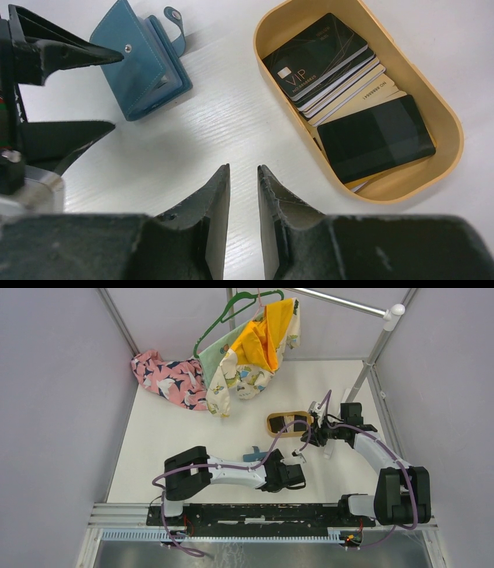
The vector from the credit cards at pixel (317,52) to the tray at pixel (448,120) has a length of 11.7 centimetres.
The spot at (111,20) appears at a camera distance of 25.6 centimetres.
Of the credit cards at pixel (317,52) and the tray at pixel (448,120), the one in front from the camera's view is the tray.
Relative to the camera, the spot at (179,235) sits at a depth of 4.3 centimetres.
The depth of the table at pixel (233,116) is 25.4 centimetres.
